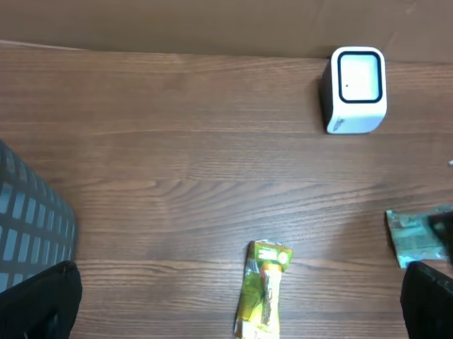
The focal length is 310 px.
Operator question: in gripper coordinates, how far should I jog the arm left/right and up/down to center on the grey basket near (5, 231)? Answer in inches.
Move the gripper 7.8 in to the left and 3.5 in down.
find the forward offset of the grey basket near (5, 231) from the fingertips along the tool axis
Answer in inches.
That'd be 5.5 in.
